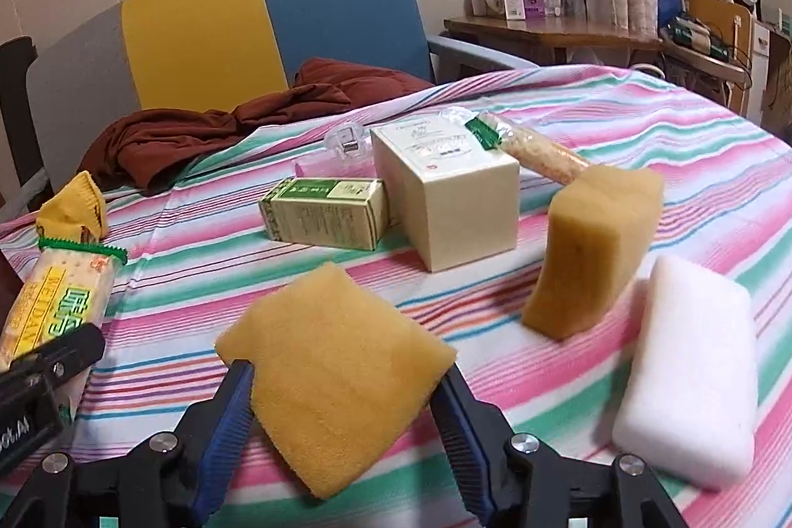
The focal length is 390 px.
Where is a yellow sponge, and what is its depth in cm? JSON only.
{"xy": [338, 377], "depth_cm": 10.8}
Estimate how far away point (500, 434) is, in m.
0.08
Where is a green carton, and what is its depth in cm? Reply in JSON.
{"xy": [326, 212], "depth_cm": 21.0}
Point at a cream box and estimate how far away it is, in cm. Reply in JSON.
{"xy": [444, 196], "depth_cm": 16.6}
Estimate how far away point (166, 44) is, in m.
0.77
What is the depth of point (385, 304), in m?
0.12
